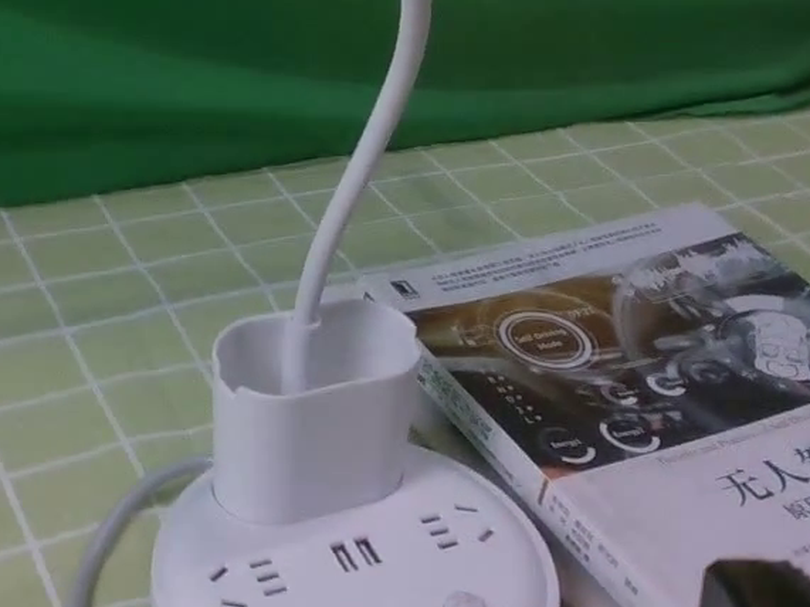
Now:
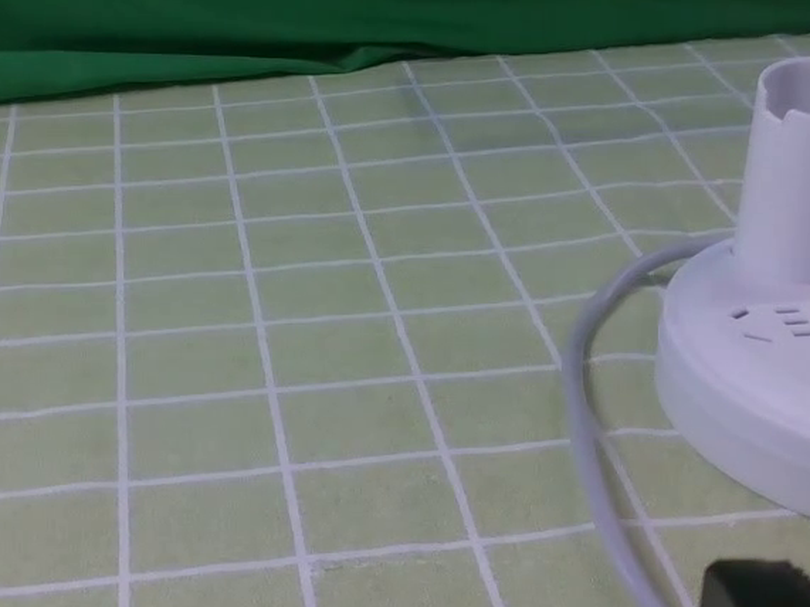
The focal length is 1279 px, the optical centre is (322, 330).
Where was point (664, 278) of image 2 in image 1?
[162, 502]
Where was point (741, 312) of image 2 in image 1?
[219, 571]
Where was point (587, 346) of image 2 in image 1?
[90, 597]
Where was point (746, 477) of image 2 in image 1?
out of view
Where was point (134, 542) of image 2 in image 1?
out of view
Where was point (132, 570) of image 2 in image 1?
out of view
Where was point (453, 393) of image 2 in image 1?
out of view
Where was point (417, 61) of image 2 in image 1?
out of view
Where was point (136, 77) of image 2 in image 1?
out of view
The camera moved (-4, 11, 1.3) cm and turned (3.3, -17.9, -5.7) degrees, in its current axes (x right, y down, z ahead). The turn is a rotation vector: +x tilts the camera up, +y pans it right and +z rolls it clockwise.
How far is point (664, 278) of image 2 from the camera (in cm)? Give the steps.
Match in image 1: (162, 502)
Lens distortion: small
Corrected for the turn = (162, 502) rotated by (-3.3, 17.9, 5.7) degrees = (545, 583)
Disparity in y = 583 - 278 = 305 px
Pixels from centre = 583 - 330 = 253 px
Depth = (focal length × move down - pixels from centre × move ahead) / disparity = (1279 × 11 - 253 × 1.3) / 305 = (14069 - 328.9) / 305 = 13740.1 / 305 = 45.0 cm
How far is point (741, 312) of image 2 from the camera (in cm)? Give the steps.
Match in image 1: (219, 571)
Lens distortion: small
Corrected for the turn = (219, 571) rotated by (-3.3, 17.9, 5.7) degrees = (596, 663)
Disparity in y = 663 - 312 = 351 px
Pixels from centre = 663 - 330 = 333 px
Depth = (focal length × move down - pixels from centre × move ahead) / disparity = (1279 × 11 - 333 × 1.3) / 351 = (14069 - 432.9) / 351 = 13636.1 / 351 = 38.8 cm
